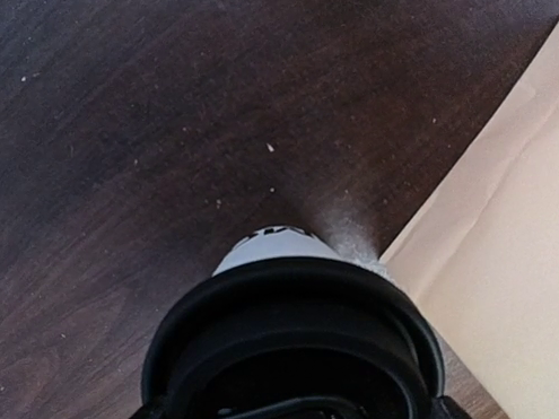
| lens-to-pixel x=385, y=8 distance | 0.181m |
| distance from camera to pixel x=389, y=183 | 0.198m |
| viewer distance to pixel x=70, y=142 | 0.188m |
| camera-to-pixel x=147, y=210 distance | 0.196m |
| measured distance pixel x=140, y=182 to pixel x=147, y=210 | 0.016m |
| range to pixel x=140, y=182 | 0.193m |
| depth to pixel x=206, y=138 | 0.191m |
